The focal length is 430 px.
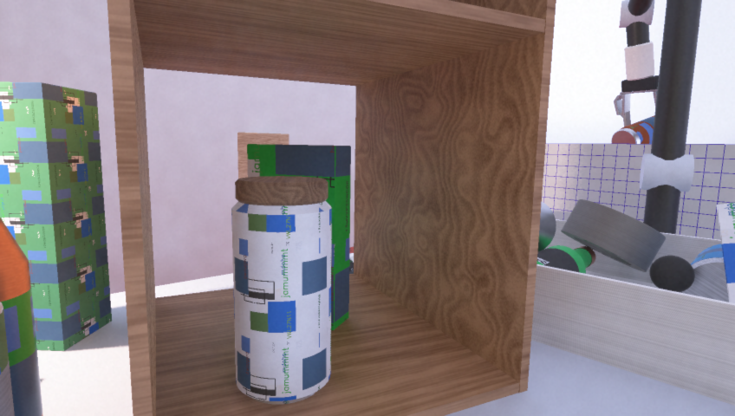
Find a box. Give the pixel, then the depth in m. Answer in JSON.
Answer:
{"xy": [56, 206], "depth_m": 0.371}

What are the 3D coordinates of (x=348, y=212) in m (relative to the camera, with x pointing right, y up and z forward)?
(-0.018, -0.005, 0.430)

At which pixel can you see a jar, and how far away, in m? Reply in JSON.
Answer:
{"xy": [282, 287], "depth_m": 0.280}

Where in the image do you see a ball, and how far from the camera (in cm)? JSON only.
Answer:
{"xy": [672, 273], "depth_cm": 44.8}

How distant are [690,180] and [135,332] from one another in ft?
2.489

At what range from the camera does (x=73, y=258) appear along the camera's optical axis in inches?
15.43

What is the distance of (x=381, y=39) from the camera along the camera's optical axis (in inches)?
12.67

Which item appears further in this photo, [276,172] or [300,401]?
[276,172]

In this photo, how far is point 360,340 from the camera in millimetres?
398

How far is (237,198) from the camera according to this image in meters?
0.288

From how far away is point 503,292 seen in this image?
0.342m

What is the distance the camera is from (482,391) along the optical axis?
31.8 cm

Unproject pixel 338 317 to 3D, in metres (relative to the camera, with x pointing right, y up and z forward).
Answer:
(-0.028, -0.107, 0.424)

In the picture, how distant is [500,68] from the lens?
334 mm

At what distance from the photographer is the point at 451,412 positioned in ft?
0.997

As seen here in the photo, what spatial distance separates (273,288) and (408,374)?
5.33 inches

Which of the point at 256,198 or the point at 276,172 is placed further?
the point at 276,172

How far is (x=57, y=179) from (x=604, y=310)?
0.485 meters

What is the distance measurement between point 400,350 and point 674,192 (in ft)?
1.838

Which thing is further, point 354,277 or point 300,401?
point 354,277
